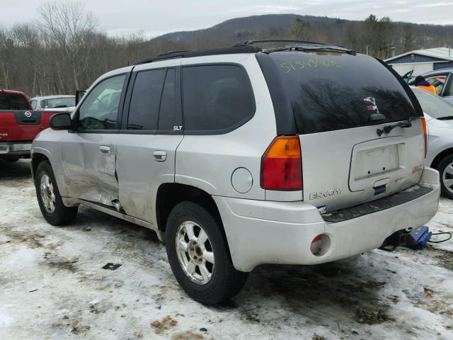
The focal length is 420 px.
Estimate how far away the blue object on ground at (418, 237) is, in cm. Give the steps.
Edges: (406, 237), (431, 237)
Physical span ≈ 24.5 cm
Span in pixels = 431 − 406 = 25 px
Distance from the camera = focal length × physical span ÷ span in pixels = 420 × 24.5 ÷ 25 = 411.6 cm
